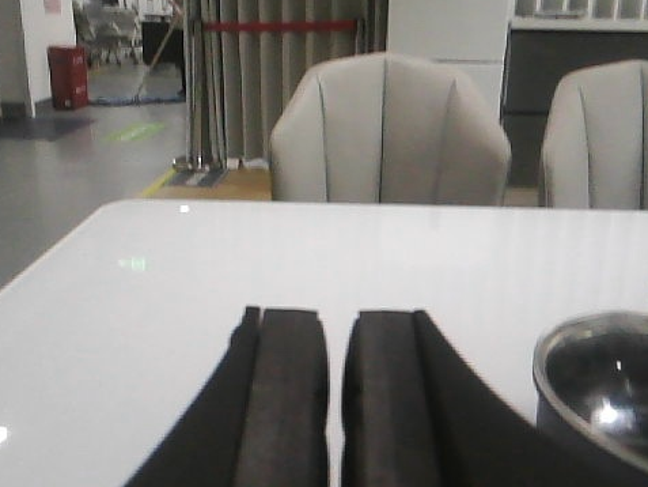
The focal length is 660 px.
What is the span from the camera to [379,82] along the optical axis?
1.402 m

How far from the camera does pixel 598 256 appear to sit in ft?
2.518

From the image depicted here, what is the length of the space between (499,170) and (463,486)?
1.264m

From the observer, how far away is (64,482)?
0.417 m

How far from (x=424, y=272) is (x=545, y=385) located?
0.369m

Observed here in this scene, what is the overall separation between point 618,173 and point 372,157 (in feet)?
1.648

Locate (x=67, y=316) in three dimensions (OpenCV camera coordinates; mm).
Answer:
(-233, 65, 620)

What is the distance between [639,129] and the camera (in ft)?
4.426

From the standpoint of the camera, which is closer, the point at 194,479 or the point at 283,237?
the point at 194,479

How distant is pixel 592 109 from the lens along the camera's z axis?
132.5 centimetres

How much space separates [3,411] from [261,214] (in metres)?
0.461

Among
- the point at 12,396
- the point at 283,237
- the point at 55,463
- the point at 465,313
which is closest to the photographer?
the point at 55,463

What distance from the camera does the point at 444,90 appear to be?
135.8cm

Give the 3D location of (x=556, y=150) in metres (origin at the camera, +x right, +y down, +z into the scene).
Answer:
(0.447, -0.179, 1.266)

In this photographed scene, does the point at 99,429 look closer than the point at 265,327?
No

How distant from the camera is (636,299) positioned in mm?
660

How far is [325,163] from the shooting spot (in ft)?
4.516

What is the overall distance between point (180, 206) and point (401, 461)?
874mm

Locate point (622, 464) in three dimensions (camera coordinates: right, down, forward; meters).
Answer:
(0.132, 0.097, 0.301)

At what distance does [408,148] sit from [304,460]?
52.70 inches

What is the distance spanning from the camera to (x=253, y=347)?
103mm

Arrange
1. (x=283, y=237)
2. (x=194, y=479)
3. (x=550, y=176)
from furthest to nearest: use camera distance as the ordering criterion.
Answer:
(x=550, y=176) > (x=283, y=237) > (x=194, y=479)

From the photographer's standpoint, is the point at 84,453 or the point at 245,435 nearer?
the point at 245,435
